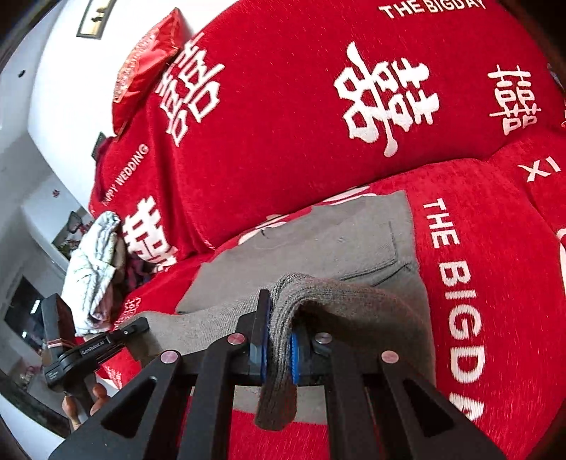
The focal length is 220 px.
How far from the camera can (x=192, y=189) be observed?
20.26 inches

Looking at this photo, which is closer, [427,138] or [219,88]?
[427,138]

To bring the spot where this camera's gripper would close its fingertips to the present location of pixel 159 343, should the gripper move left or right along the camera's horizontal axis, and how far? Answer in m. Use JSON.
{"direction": "left", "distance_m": 0.137}

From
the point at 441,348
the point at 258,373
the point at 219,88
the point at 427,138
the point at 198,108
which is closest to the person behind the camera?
the point at 258,373

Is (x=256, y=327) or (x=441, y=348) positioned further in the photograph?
(x=441, y=348)

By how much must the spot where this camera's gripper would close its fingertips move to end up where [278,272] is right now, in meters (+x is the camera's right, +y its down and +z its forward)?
(0.000, 0.008, 0.177)

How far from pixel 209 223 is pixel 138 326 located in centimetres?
37.2

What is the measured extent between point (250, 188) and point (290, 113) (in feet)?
0.586

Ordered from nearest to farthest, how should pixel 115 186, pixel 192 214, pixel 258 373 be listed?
pixel 258 373 < pixel 192 214 < pixel 115 186

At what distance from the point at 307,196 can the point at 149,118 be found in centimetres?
52.2

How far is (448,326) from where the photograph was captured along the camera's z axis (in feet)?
0.434

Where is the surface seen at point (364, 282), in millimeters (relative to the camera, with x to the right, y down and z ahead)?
(89, 42, 208)

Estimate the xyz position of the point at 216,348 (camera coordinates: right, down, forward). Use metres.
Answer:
(-0.022, 0.039, 0.070)

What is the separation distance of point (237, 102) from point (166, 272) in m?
0.590

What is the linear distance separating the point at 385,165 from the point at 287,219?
0.238m

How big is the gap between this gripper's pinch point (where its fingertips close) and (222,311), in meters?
0.071

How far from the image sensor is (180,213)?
23.81 inches

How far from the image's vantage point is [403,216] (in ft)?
0.813

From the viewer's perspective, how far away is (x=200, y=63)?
34.3 cm

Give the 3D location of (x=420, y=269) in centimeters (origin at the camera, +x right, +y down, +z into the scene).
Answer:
(15.0, 3.0, 19.1)

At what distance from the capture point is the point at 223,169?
1.460 ft

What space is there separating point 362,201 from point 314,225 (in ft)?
0.300

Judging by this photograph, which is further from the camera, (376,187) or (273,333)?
(376,187)

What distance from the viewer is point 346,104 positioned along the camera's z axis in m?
0.296

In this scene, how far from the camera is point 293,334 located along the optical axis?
82 mm

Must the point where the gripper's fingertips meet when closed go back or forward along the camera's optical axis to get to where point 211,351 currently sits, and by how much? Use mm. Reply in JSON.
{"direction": "back", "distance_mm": 61}

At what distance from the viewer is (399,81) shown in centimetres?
24.3
